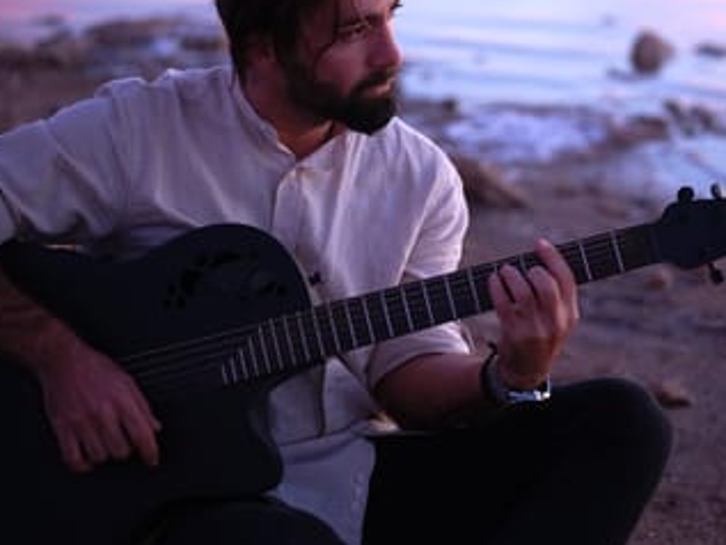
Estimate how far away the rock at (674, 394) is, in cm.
455.5
